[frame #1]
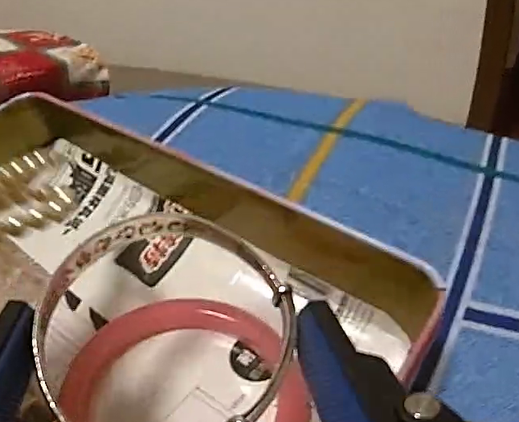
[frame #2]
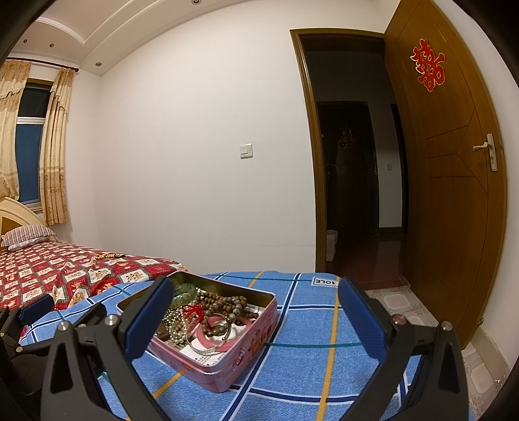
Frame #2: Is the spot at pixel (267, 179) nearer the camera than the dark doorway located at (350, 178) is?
yes

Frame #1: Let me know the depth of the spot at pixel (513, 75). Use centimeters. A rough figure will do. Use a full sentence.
The spot at pixel (513, 75) sits 169 cm from the camera.

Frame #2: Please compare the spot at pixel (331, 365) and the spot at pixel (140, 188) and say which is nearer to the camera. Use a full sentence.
In the depth comparison of the spot at pixel (331, 365) and the spot at pixel (140, 188), the closer one is the spot at pixel (331, 365).

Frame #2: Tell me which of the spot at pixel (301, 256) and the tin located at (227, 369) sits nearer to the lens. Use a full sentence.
Of the spot at pixel (301, 256) and the tin located at (227, 369), the lower depth value goes to the tin located at (227, 369).

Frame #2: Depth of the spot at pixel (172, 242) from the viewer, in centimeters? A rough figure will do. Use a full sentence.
From the lens, the spot at pixel (172, 242) is about 156 cm away.

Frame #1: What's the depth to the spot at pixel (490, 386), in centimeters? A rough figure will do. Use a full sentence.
From where the picture was taken, the spot at pixel (490, 386) is about 14 cm away.

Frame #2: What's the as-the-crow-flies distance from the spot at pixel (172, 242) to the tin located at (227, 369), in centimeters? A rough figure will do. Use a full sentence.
The Euclidean distance from the spot at pixel (172, 242) to the tin located at (227, 369) measures 155 cm.

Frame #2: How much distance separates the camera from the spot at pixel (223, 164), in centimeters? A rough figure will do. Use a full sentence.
The camera is separated from the spot at pixel (223, 164) by 133 cm.

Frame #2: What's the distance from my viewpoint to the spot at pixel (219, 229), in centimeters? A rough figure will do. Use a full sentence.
The photo places the spot at pixel (219, 229) at a depth of 143 cm.

